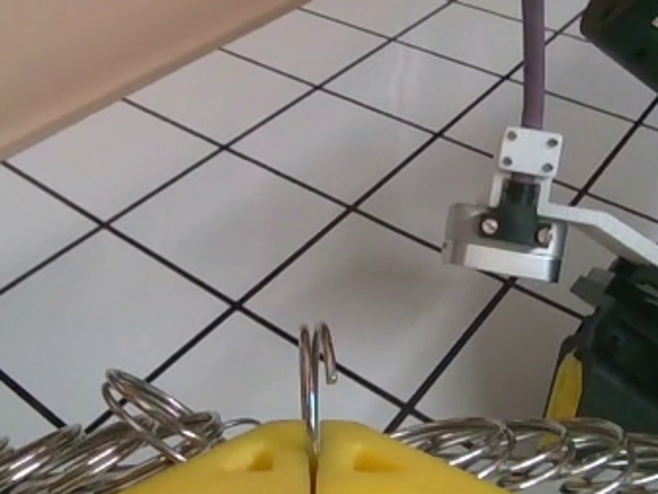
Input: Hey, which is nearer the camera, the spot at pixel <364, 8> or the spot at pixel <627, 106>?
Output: The spot at pixel <627, 106>
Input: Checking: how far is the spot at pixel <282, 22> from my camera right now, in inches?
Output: ~25.1 in
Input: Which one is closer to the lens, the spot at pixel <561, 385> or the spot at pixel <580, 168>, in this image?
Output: The spot at pixel <561, 385>
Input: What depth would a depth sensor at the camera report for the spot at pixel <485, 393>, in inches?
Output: ~14.0 in
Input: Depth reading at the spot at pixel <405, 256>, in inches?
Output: ~16.6 in
